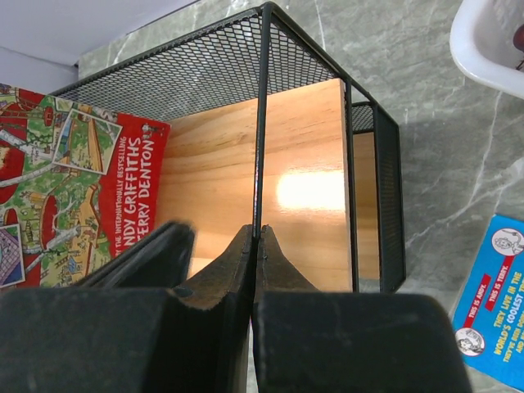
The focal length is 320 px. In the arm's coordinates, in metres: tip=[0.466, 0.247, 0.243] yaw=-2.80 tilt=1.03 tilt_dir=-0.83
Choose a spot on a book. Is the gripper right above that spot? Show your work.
Book: pixel (488, 318)
Where the gripper would land: (313, 227)
Offset right in the picture ≈ 0.092 m
Offset up in the picture ≈ -0.082 m
Picture right, in the arm's axes = (cos(yaw), sin(yaw)) = (cos(-2.80), sin(-2.80)) = (-0.942, -0.335)
Picture up, in the arm's axes = (-sin(yaw), cos(yaw)) = (0.335, -0.942)
Move = offset right · picture right + offset up · picture up = 0.092 · (-0.942, -0.335) + (-0.082) · (0.335, -0.942) = (-0.114, 0.046) m
New position = tip + move = (0.466, 0.247) + (-0.114, 0.046) = (0.352, 0.293) m
Length of the move = √((-0.114)² + 0.046²) = 0.123 m
Lined up (within 0.02 m)? 0.123 ≥ 0.02, so no
